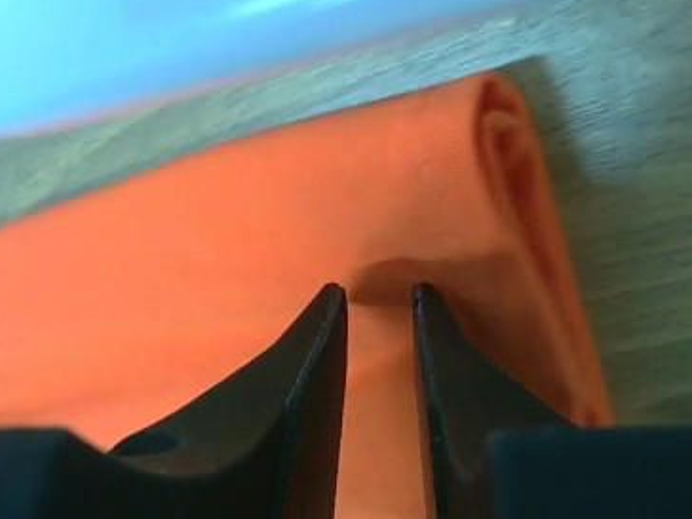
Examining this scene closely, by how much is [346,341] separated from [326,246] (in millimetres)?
20

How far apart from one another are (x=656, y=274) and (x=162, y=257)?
11.3 centimetres

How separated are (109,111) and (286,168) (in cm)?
5.7

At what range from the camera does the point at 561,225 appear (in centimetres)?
13.2

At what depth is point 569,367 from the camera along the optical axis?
0.423 feet

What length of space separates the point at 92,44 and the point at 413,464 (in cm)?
12.0

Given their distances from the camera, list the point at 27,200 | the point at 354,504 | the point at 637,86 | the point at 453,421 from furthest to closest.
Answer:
the point at 27,200, the point at 354,504, the point at 637,86, the point at 453,421

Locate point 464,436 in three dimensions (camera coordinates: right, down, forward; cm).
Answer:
(1.2, 1.8, 7.7)

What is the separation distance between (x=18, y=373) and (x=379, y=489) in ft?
0.40

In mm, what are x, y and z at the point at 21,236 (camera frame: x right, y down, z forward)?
(-88, -7, 211)

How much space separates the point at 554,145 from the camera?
12.8 centimetres

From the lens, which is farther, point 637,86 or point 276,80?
point 276,80

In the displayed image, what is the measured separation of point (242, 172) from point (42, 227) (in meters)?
0.07

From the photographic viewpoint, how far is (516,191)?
128 mm

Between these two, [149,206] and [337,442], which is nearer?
[337,442]

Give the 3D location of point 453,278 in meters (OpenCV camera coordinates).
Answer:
(0.020, 0.003, 0.138)

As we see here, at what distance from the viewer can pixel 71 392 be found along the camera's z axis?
217 millimetres

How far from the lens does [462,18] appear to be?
0.420ft

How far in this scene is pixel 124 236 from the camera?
0.616ft

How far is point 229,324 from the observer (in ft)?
0.58

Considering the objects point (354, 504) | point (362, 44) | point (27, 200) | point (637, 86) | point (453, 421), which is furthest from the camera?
point (27, 200)

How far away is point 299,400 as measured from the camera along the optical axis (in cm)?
9.9
